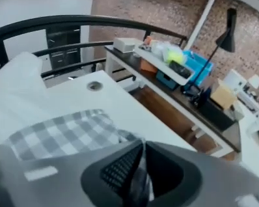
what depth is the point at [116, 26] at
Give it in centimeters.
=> 73 cm
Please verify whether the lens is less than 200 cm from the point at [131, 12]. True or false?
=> false
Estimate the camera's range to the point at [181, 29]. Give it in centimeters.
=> 185 cm
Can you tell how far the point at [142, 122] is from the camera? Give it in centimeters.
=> 34 cm
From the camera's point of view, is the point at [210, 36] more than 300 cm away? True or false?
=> false
